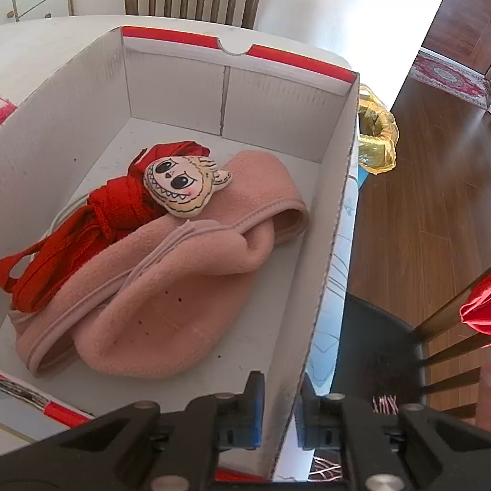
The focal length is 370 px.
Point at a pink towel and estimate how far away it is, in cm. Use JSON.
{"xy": [149, 304], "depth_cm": 19.4}
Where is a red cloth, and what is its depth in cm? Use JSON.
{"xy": [119, 207], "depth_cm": 21.2}
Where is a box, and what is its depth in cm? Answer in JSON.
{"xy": [138, 88], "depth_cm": 28.0}
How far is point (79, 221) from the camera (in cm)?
19.9
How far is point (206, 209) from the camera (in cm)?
23.0
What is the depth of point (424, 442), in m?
0.07
